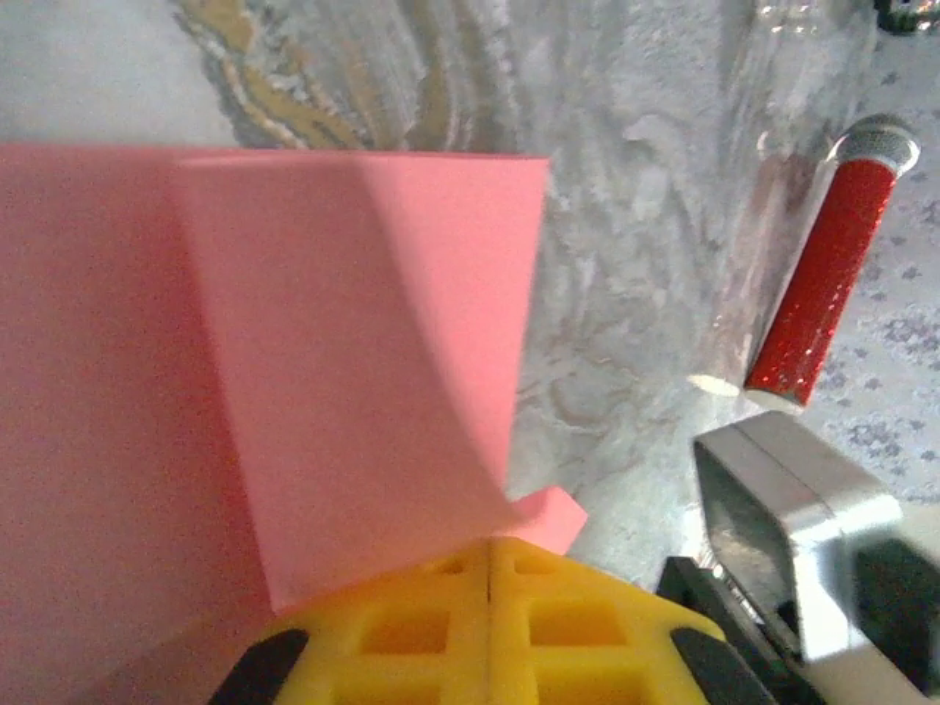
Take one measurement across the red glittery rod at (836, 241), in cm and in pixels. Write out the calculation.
Physical span ~ 22.6 cm
Opposite edges: (763, 404), (892, 117)
Span in the image = sqrt((892 - 763)**2 + (404 - 117)**2) = 315 px
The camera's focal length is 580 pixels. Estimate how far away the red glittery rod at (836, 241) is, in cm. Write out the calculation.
Depth = focal length * physical span / span in the image = 580 * 22.6 / 315 = 41.6 cm
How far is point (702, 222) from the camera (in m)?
0.20
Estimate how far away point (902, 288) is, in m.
0.57
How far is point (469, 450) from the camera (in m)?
0.09
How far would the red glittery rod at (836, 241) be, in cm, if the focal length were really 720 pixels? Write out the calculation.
Depth = focal length * physical span / span in the image = 720 * 22.6 / 315 = 51.7 cm
